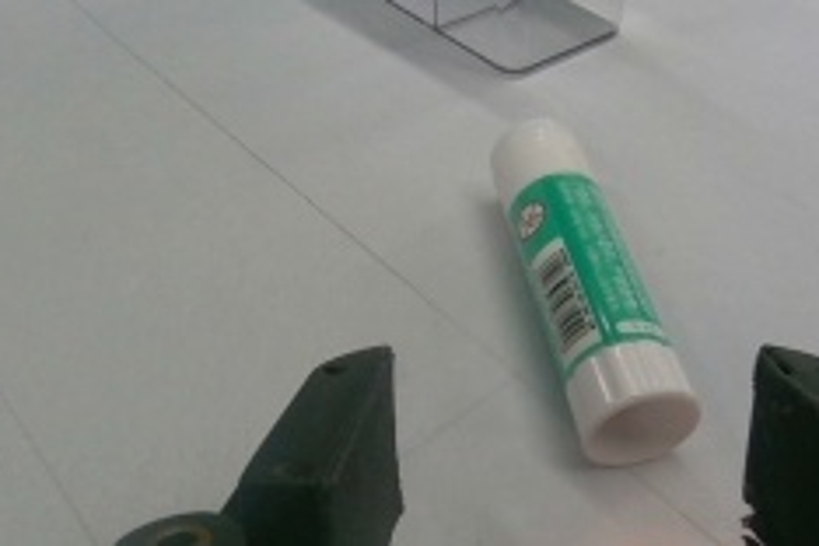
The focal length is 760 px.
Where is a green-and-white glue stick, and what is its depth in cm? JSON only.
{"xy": [593, 295], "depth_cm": 16.4}
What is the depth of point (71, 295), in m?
0.19
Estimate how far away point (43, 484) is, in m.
0.16
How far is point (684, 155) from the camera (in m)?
0.24
